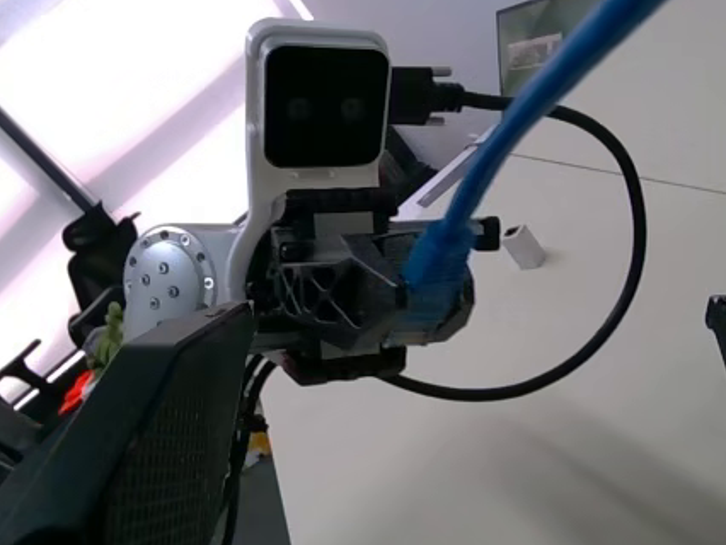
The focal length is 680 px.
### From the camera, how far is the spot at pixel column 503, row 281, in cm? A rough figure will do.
54

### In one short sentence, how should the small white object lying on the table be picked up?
Close the gripper gently around its sides and lift it straight up off the table.

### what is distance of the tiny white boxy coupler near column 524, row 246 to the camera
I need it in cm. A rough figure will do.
52

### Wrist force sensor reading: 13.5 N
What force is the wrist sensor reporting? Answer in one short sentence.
The wrist force sensor reports 13.5 N.

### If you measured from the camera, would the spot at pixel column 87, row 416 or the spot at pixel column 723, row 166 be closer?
spot at pixel column 87, row 416

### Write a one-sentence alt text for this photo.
A robot arm with a camera and cables attached is seen close up over a white table.

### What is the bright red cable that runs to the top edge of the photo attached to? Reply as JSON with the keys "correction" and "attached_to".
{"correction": "The cable running to the top edge is blue, not red.", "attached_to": "the end of the robot arm"}

